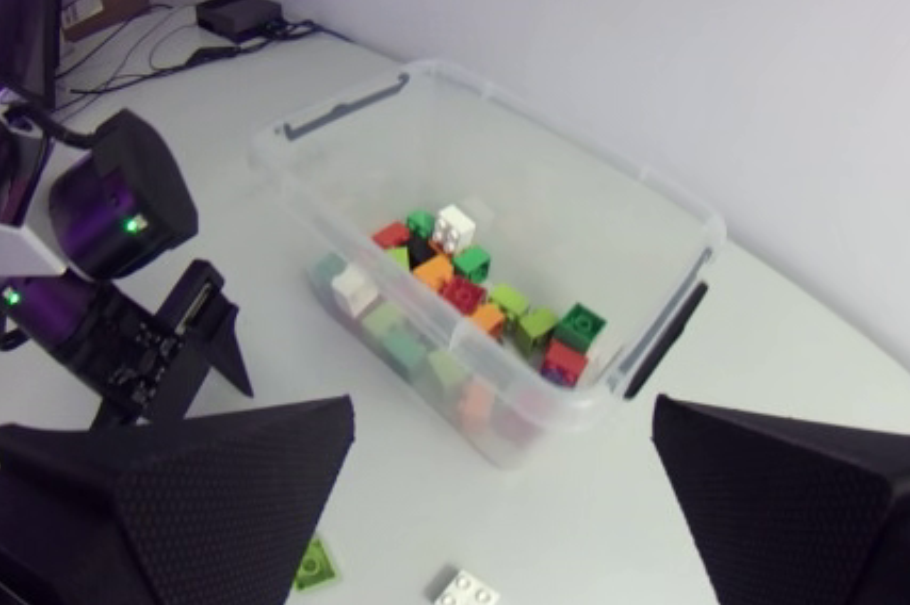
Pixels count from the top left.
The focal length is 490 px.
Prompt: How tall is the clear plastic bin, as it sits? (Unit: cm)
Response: Its top is 18 cm up.

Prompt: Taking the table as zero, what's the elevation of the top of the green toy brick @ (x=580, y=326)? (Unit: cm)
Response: Its top is 5 cm up.

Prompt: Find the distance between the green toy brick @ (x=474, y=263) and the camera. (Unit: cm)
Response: 43 cm, roughly.

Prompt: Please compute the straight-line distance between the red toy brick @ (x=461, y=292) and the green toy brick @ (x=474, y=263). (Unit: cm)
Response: Close to 3 cm.

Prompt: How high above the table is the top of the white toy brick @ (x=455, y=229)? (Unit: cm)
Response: Its top is 6 cm up.

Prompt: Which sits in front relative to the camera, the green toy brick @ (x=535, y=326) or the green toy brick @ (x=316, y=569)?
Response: The green toy brick @ (x=316, y=569) is closer to the camera.

